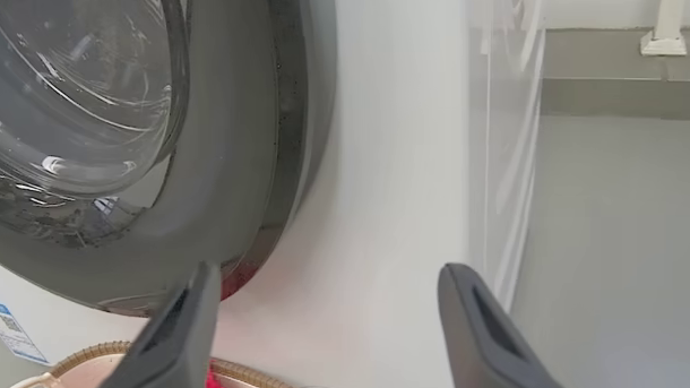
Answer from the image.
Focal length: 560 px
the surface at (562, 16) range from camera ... 47.8 inches
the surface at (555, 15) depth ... 47.9 inches
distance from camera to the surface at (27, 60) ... 17.7 inches
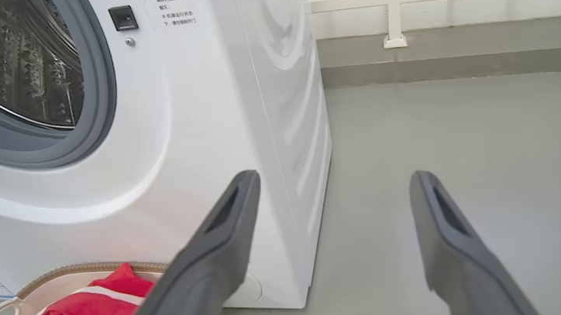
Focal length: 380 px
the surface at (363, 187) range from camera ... 32.3 inches
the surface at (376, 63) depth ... 45.9 inches
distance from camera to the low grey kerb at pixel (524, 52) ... 41.0 inches
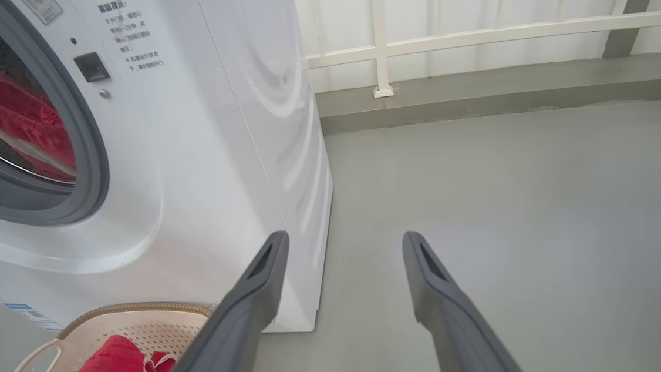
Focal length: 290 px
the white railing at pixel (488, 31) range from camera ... 41.6 inches
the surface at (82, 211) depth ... 14.3 inches
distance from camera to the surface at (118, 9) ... 8.4 inches
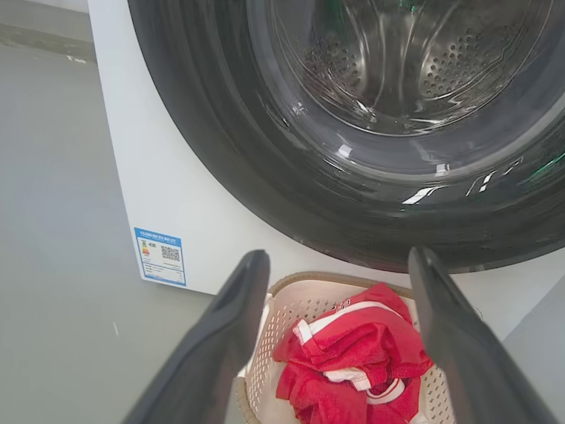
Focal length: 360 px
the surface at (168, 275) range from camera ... 23.9 inches
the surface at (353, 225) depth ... 16.3 inches
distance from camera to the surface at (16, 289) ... 24.6 inches
